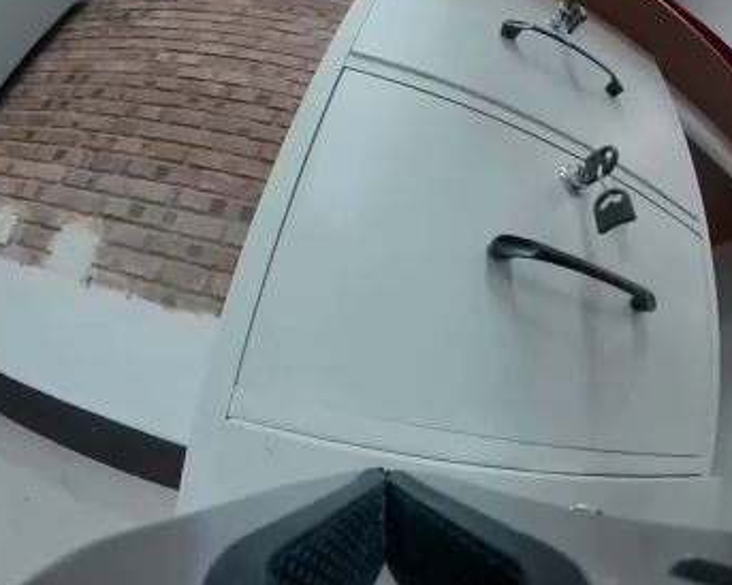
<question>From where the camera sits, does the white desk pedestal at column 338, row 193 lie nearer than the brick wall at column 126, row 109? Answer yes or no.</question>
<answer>Yes</answer>
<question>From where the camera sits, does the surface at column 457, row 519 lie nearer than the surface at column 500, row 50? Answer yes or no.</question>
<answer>Yes</answer>
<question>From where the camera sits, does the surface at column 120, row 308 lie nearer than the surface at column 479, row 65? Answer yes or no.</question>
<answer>No</answer>
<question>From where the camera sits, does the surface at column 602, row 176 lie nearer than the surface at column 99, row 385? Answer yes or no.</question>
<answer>Yes</answer>
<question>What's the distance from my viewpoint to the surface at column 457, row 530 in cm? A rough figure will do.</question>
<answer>6 centimetres</answer>
